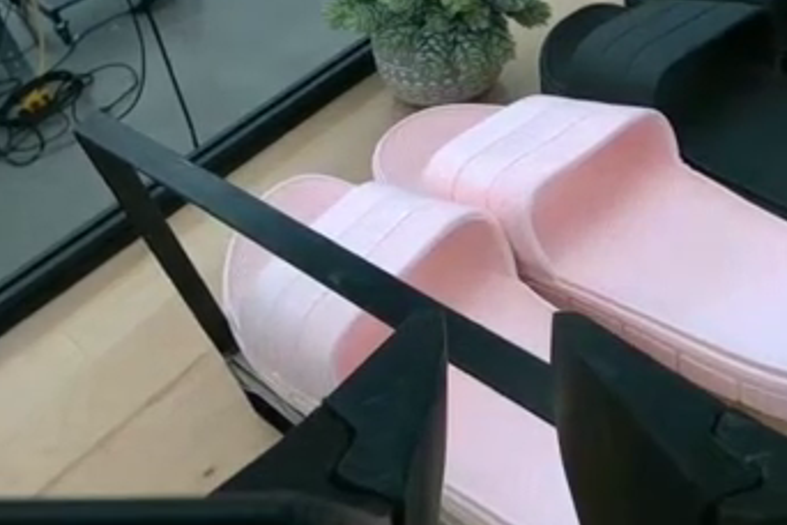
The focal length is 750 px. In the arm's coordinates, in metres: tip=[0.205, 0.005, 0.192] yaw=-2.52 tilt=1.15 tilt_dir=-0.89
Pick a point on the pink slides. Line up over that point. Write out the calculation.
Pink slides: at (617, 261)
Going straight down, the gripper lands: below the picture
Error right in the picture ≈ 0.046 m
Error up in the picture ≈ 0.141 m
Picture right, in the arm's axes = (cos(yaw), sin(yaw)) = (cos(-2.52), sin(-2.52)) = (-0.813, -0.582)
Picture up, in the arm's axes = (-sin(yaw), cos(yaw)) = (0.582, -0.813)
Move = error right * picture right + error up * picture up = 0.046 * (-0.813, -0.582) + 0.141 * (0.582, -0.813) = (0.045, -0.141) m
Goal = tip + move = (0.205, 0.005) + (0.045, -0.141) = (0.250, -0.136) m
Length of the move = sqrt(0.045^2 + (-0.141)^2) = 0.148 m
Lined up before the move (within 0.02 m)? 0.148 >= 0.02, so no
